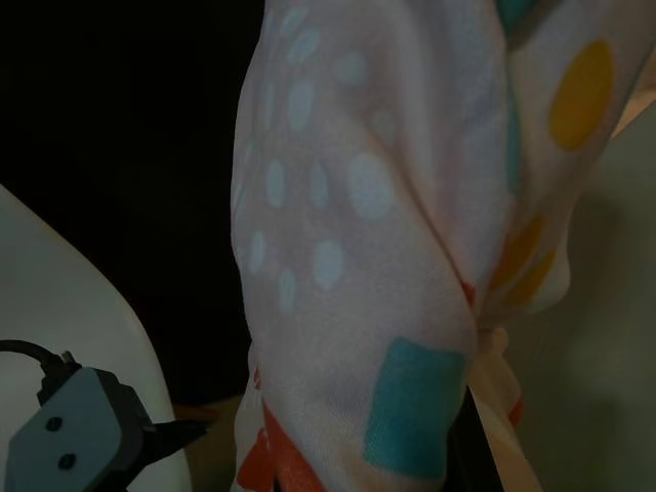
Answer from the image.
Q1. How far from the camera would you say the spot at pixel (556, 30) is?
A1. 67 mm, roughly.

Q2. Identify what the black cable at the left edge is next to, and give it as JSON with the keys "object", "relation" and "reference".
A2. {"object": "black cable", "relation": "next to", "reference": "grey and black device with two dark round spots"}

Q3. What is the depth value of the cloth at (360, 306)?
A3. Maybe 63 mm.

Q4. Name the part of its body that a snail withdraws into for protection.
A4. Its shell

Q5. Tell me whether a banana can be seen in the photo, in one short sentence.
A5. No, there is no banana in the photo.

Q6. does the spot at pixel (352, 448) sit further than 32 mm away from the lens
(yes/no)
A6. yes

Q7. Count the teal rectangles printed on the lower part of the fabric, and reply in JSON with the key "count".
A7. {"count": 1}

